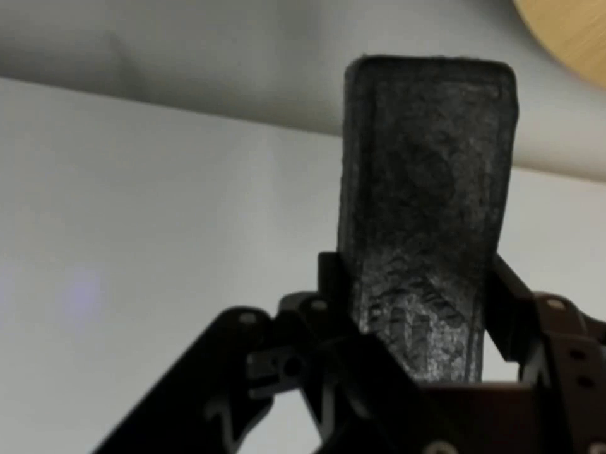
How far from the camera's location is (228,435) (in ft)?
0.32

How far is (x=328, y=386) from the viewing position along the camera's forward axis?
101mm

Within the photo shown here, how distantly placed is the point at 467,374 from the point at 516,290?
0.04 metres

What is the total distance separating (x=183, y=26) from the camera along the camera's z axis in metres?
0.41

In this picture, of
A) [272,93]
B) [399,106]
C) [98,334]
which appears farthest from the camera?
[272,93]

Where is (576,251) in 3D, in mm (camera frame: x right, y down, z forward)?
(282, 25, 467)

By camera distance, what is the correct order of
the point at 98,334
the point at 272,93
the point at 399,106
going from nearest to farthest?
the point at 399,106
the point at 98,334
the point at 272,93

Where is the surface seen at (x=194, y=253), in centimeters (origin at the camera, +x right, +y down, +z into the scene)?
(-8.7, 2.1, 37.6)

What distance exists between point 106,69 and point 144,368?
0.878 ft

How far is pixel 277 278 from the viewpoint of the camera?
0.38 metres

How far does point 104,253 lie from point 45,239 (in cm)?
4.5

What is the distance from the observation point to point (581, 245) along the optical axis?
18.46 inches

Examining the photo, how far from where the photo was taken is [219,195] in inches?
14.90

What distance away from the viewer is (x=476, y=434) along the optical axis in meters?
0.08

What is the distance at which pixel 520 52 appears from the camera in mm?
460

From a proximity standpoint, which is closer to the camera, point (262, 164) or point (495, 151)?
point (495, 151)

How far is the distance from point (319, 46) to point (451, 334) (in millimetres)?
353

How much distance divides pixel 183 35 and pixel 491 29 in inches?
11.44

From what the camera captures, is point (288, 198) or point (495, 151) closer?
point (495, 151)

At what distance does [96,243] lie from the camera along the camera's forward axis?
0.37 meters

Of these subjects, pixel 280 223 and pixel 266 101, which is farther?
pixel 266 101

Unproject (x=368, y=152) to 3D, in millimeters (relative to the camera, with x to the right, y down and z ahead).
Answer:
(19, -22, 135)

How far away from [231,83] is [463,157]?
35.2 centimetres
